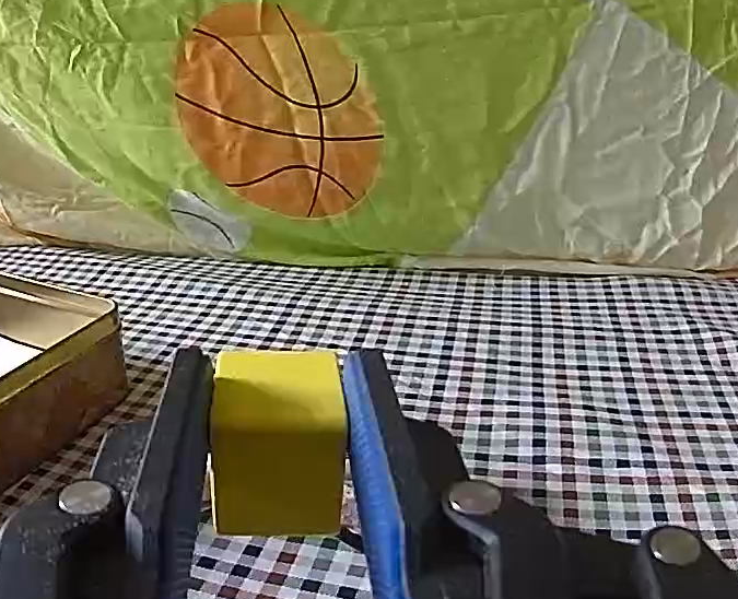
distance from the yellow block located at x=274, y=443 to the checked worktop located at x=702, y=426?
They're about 11.3 inches apart.
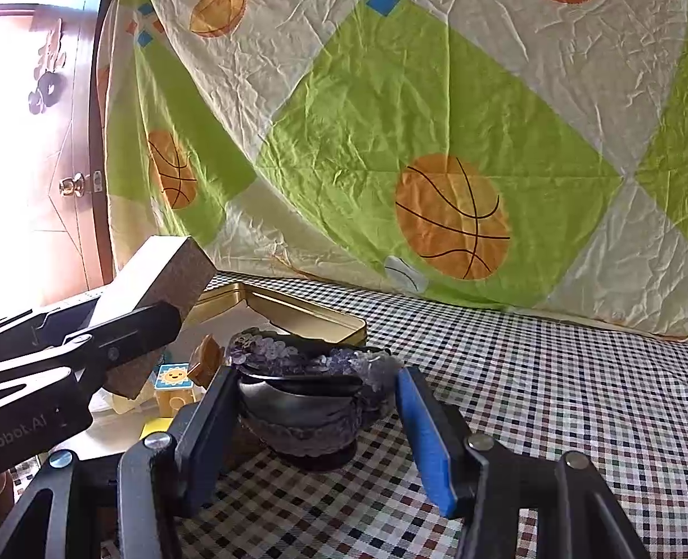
distance from the checked tablecloth located at x=566, y=403 to the point at x=396, y=148?
They're about 13.9 inches apart.
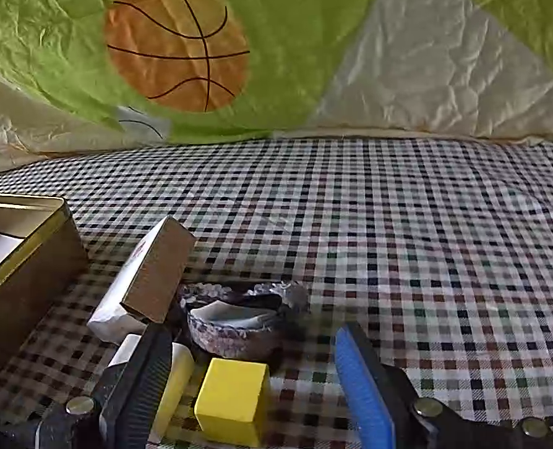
distance from the tin located at x=0, y=291 to the yellow cube located at x=232, y=402?
They're about 6.1 inches apart.
